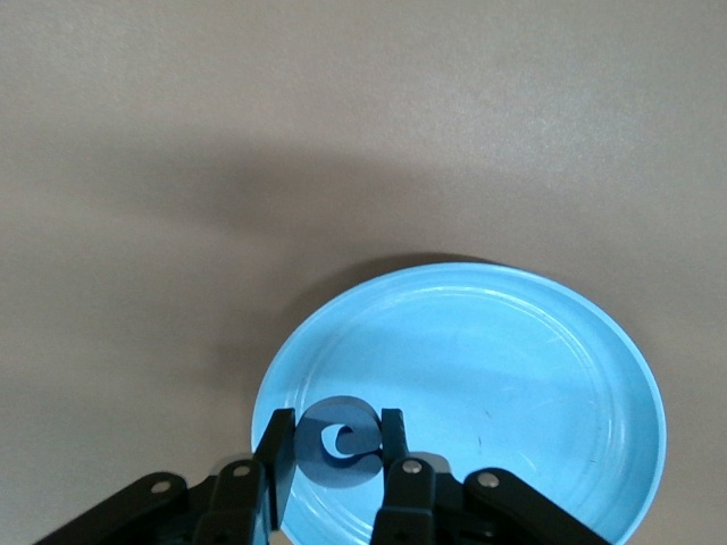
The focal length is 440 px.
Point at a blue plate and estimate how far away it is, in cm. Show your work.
Position in the image: (508, 374)
Edges: (294, 333), (664, 432)
Apparent span = √((664 − 294)² + (432 − 333)²) = 383 px
Real span ≈ 17.6 cm
Distance from the camera = focal length × real span ÷ apparent span = 440 × 17.6 ÷ 383 = 20.2 cm
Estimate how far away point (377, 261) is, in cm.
21.5
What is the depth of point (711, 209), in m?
0.199
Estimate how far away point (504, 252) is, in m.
0.210
